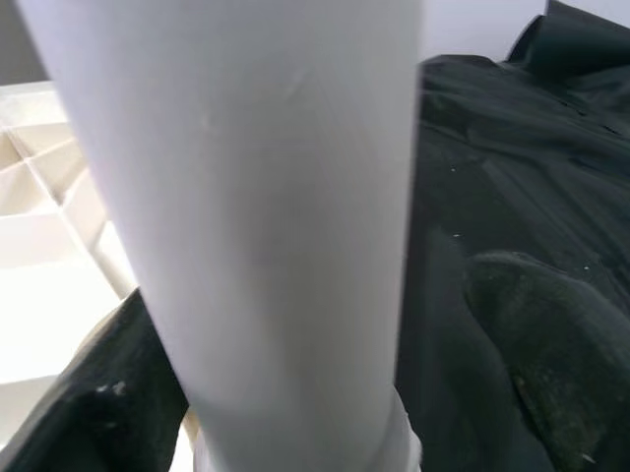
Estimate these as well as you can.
greater camera distance (the spot at (624, 240), the spot at (551, 348))	the spot at (624, 240)
the spot at (206, 378) camera distance	6 centimeters
sensor-to-spot at (587, 325) distance	6 centimeters
camera-to-spot at (342, 402) distance	6 centimeters
the spot at (510, 274) camera range	8 centimeters
